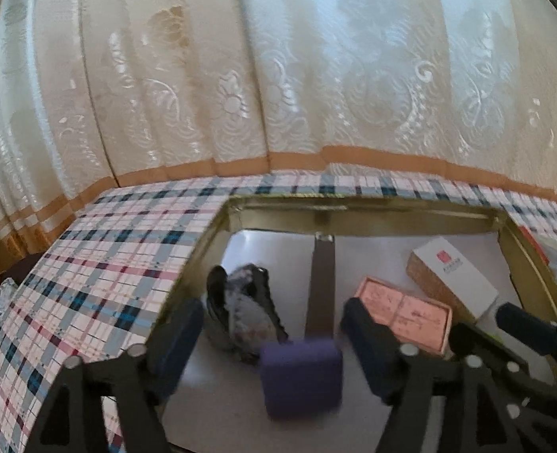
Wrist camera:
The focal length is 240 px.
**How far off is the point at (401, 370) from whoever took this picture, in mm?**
65 mm

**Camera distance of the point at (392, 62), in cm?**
23.9 cm

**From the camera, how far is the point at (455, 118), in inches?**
10.4 in

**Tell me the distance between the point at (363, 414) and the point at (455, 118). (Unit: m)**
0.380 m

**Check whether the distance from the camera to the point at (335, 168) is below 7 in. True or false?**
false

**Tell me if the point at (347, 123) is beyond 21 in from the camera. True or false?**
false

